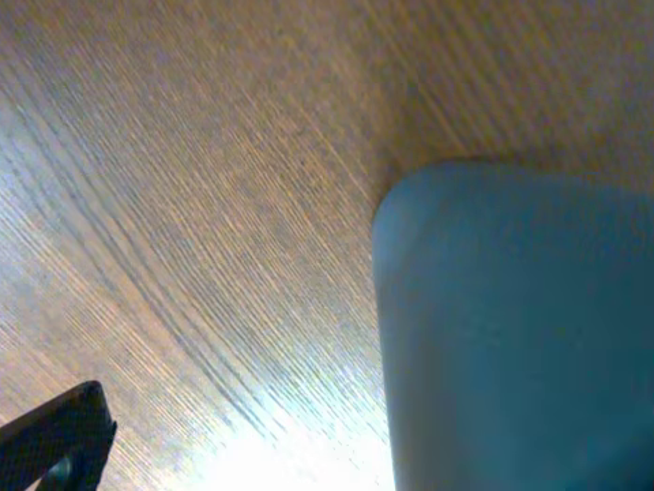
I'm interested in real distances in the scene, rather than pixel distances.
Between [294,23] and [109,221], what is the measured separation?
0.120 metres

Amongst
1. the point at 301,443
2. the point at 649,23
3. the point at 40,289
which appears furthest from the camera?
the point at 301,443

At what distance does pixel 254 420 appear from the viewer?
0.232 metres

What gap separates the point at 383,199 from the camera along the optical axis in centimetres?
19.3

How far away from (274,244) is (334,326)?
5.0 cm

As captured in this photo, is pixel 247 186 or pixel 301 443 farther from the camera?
pixel 301 443

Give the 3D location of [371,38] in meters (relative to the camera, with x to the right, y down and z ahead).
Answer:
(0.018, -0.084, 0.180)

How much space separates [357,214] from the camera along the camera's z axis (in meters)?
0.201

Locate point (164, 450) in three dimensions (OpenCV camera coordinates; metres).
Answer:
(-0.088, 0.111, 0.239)

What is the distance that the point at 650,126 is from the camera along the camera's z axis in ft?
0.616

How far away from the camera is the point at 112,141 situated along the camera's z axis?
193 mm

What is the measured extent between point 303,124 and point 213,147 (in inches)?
1.60

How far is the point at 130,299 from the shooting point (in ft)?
0.702

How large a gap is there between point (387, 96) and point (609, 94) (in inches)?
3.68

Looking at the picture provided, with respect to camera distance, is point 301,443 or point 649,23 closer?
point 649,23

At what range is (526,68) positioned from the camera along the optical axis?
7.17 inches

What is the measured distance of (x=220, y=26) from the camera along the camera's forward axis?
0.590 feet
